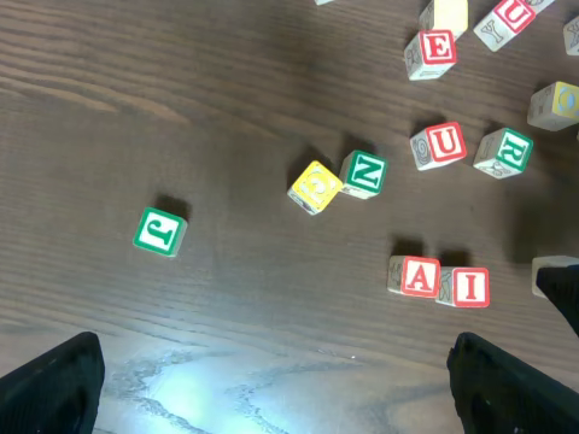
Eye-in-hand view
(1) I'd like the distance from the camera to point <140, 383>. Answer in millimetres. Just the number.
Solution: 303
(2) how far away is point <41, 151> from the camera in this shot
Answer in millimetres. Just the number.
Solution: 309
(3) What is the depth value of point <426, 162>? Answer in millimetres. Just the number.
Solution: 334
(4) what is distance of point <88, 159> to the camera
Answer in millimetres. Just the number.
Solution: 314
(5) Work out how far point <249, 279> is from the camera's viewpoint. Answer in millimetres. Just the number.
Solution: 322
(6) So how far away from us is point <310, 380> in this picture? Answer in millimetres. Just the number.
Solution: 321
